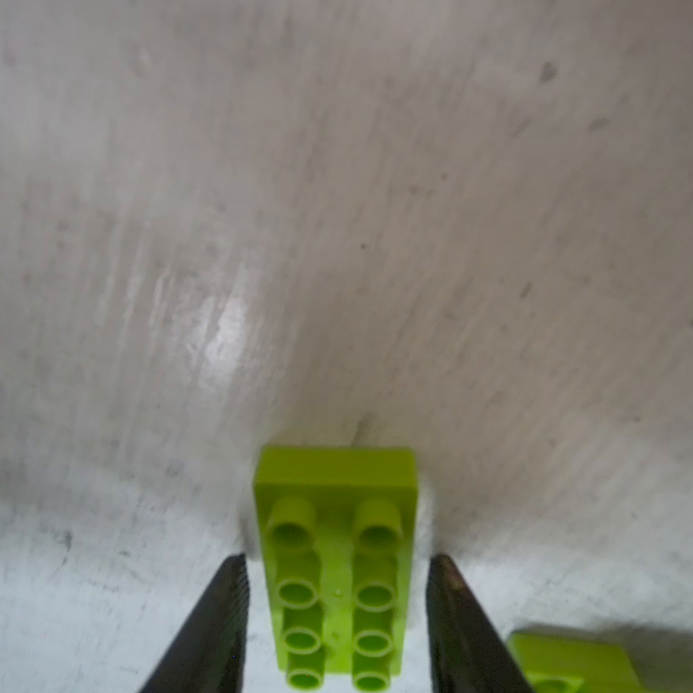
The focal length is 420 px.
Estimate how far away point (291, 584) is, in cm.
8.8
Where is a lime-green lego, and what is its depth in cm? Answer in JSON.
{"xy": [336, 498], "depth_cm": 8.1}
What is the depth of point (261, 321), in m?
0.07
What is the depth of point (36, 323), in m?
0.07
